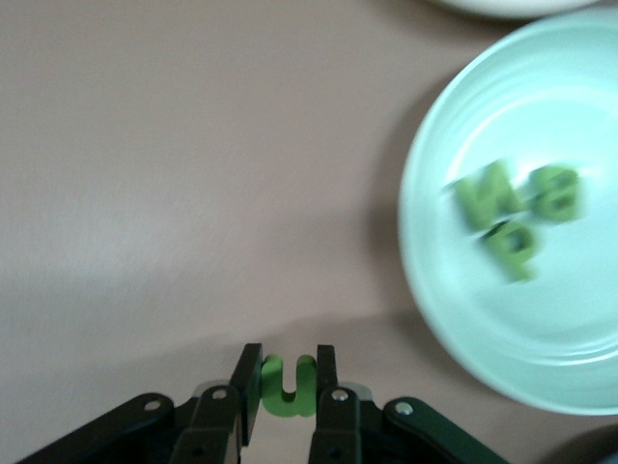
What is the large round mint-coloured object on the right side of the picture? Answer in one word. Plate
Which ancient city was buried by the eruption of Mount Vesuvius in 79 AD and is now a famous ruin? The Roman city of Pompeii was buried by that eruption.
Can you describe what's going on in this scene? A black gripper at the bottom is holding a green U-shaped piece above a plain greyish-beige surface. On the right, a pale mint plate holds a few more green letter-like pieces, and the edge of another pale dish shows at the top.
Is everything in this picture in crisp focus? No, the image is somewhat blurry, especially the green pieces on the right.
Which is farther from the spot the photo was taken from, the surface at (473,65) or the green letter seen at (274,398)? Of the surface at (473,65) and the green letter seen at (274,398), the one sitting further away is the surface at (473,65).
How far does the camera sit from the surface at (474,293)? Measured from the camera, the surface at (474,293) is 19.4 centimetres away.
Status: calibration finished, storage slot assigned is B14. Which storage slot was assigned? Slot B14
